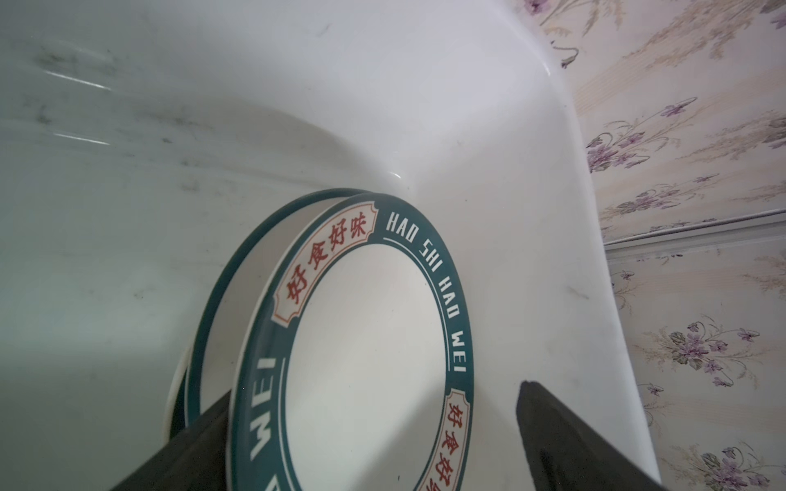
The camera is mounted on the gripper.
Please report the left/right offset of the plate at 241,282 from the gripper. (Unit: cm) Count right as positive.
-6.7
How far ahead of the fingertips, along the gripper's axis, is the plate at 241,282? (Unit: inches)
1.7
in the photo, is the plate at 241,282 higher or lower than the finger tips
higher
